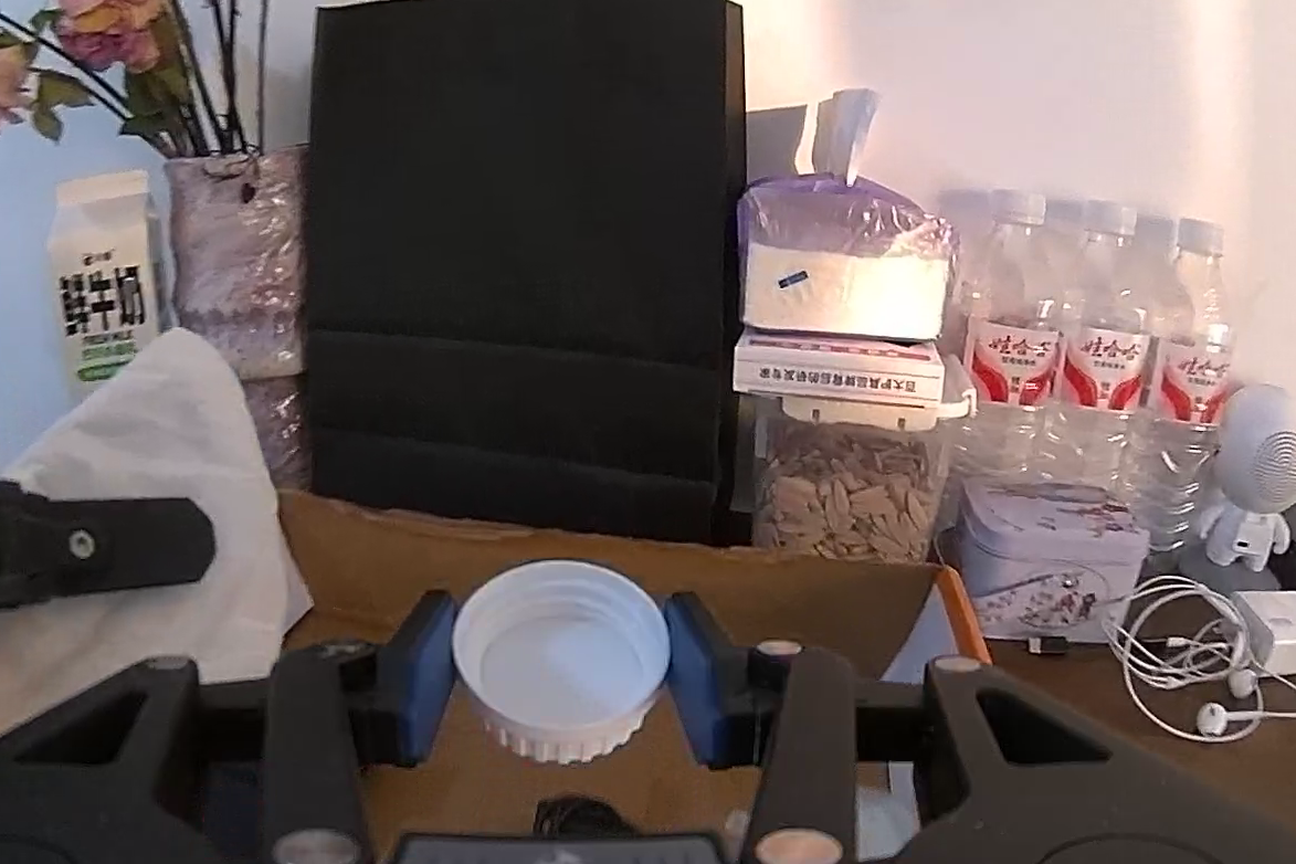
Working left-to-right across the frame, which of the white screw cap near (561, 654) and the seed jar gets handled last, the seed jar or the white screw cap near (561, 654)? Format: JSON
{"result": "the seed jar"}

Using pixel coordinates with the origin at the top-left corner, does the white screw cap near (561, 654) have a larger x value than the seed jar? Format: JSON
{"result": "no"}

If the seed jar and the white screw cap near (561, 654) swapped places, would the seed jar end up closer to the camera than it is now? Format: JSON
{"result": "yes"}

